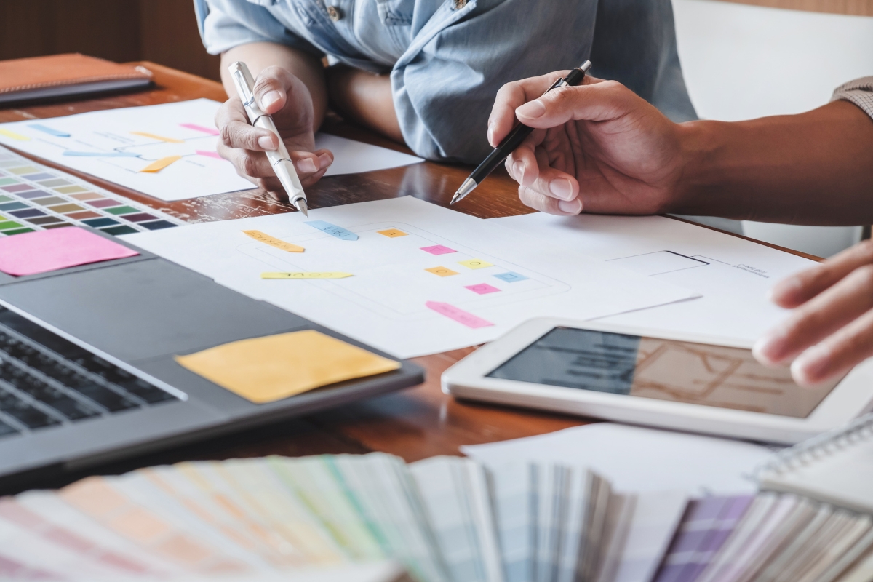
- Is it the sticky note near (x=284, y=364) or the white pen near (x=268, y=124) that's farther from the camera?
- the white pen
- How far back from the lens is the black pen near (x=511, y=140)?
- 82.1 centimetres
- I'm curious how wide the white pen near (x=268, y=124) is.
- 1.4 centimetres
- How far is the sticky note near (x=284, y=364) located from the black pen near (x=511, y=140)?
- 29.0 centimetres
